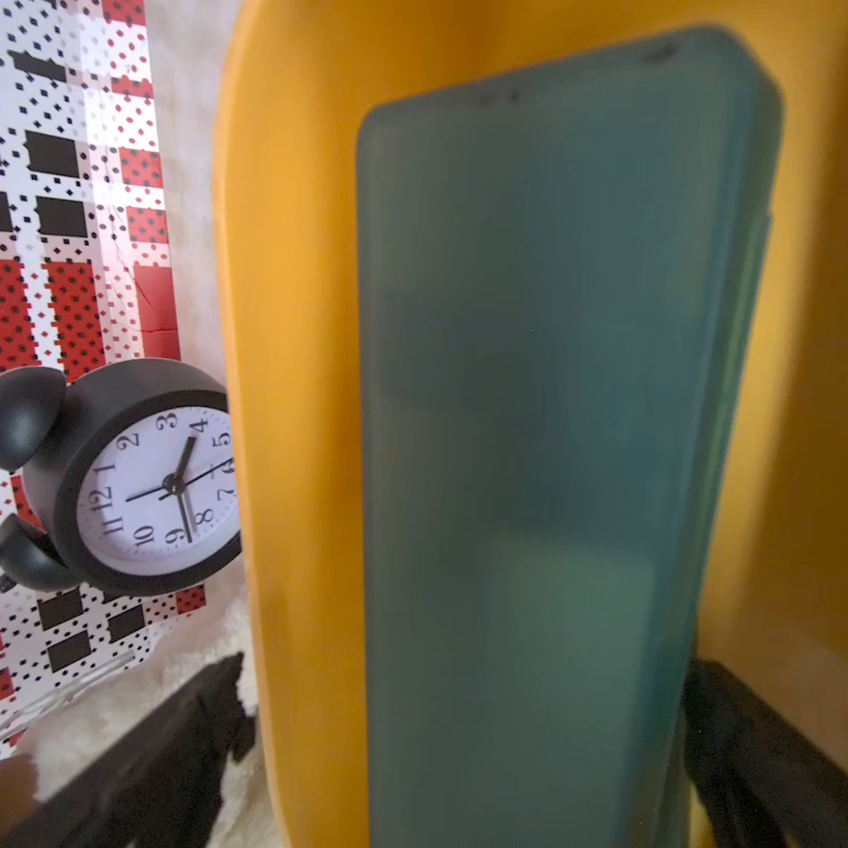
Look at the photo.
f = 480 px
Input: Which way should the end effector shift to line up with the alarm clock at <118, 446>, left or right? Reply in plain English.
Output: The alarm clock at <118, 446>? left.
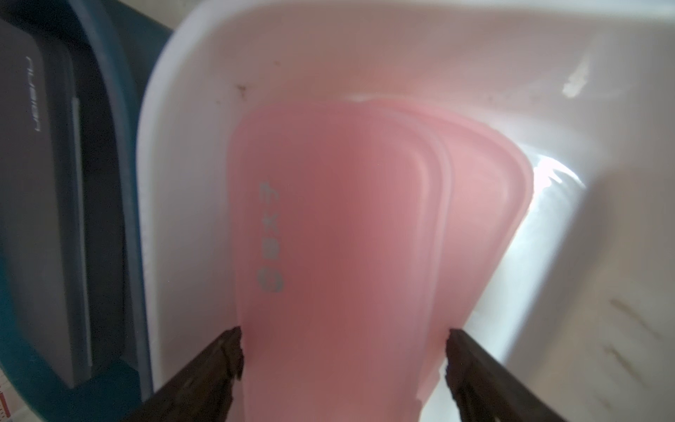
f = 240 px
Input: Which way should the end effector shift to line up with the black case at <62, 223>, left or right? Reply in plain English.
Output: The black case at <62, 223>? left.
